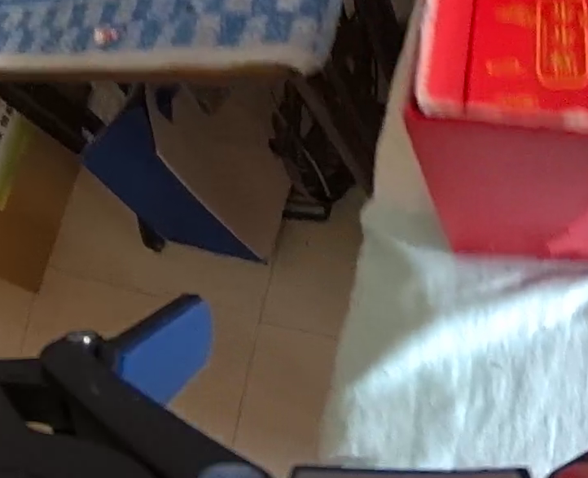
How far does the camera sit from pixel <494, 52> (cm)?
22.9 cm.
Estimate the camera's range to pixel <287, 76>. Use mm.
350 mm.
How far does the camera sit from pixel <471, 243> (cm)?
23.6 cm.
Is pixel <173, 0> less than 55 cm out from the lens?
Yes.
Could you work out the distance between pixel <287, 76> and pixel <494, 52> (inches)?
5.9 in.
